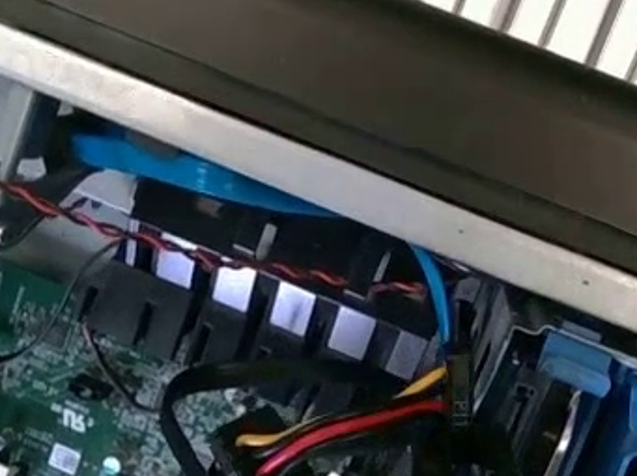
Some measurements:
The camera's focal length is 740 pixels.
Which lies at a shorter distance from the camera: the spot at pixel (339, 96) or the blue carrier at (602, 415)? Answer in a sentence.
Comparing the spot at pixel (339, 96) with the blue carrier at (602, 415), the nearer to the camera is the spot at pixel (339, 96).
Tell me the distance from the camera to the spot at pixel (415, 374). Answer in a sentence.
Looking through the camera, the spot at pixel (415, 374) is about 0.234 meters away.
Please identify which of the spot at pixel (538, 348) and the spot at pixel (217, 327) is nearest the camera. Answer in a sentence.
Of the spot at pixel (538, 348) and the spot at pixel (217, 327), nearest the camera position is the spot at pixel (538, 348).
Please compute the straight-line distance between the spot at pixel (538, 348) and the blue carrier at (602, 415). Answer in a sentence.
Taking depth into account, the spot at pixel (538, 348) and the blue carrier at (602, 415) are 0.051 meters apart.
